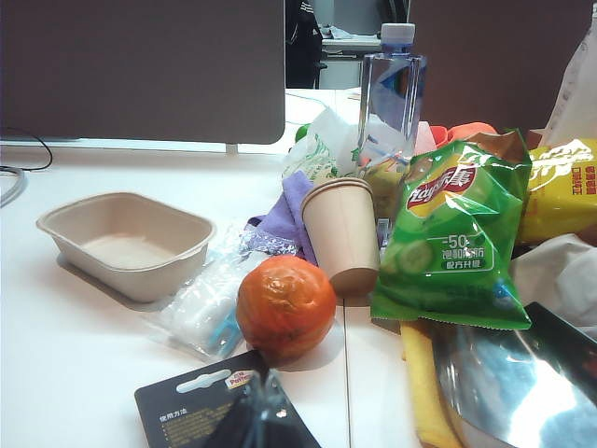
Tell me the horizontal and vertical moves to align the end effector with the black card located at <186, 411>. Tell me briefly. Go 6.9 centimeters to the left and 15.6 centimeters down.
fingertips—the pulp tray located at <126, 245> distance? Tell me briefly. approx 43.0 centimeters
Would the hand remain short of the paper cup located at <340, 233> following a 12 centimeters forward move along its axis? Yes.
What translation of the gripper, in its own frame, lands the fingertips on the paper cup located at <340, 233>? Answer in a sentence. Go 3.8 centimeters to the right, 11.6 centimeters down and 27.1 centimeters forward.
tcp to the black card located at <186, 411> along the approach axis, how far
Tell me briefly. Around 11.5 centimeters to go.
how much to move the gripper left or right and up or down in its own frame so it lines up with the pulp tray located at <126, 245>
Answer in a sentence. Move the gripper 19.7 centimeters to the left and 17.3 centimeters down.
